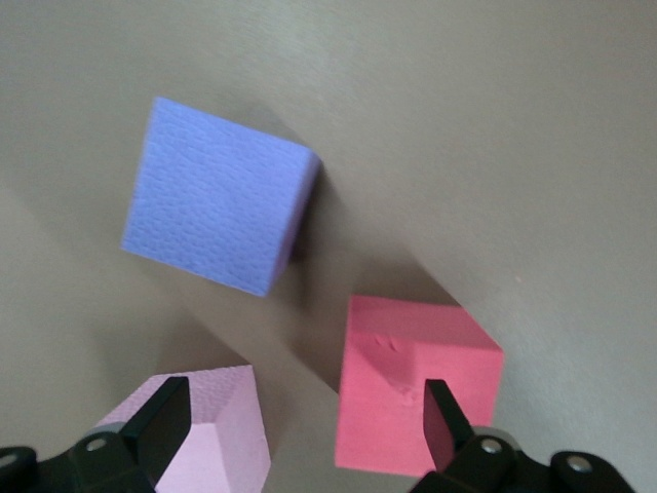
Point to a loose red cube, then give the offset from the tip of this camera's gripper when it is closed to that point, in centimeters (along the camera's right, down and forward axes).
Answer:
[415, 395], offset (4.4, -0.4, -0.4)

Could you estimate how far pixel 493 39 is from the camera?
191 mm

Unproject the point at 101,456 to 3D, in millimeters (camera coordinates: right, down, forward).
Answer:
(-58, 52, 100)

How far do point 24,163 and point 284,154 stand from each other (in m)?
0.16

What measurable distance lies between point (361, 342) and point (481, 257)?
0.298 ft

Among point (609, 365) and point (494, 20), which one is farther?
point (609, 365)

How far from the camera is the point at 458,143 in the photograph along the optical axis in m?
0.20

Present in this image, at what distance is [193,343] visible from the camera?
0.23m

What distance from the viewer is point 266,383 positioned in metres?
0.23

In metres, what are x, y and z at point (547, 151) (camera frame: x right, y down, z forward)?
(0.109, -0.050, 0.199)

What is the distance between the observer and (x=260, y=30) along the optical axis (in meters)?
0.20

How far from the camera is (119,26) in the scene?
0.20 metres

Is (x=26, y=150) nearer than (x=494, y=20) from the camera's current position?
No

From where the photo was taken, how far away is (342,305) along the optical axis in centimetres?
21.7

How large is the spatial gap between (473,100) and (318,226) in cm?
10.0

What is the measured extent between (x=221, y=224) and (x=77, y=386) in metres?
0.17

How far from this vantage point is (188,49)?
0.20m
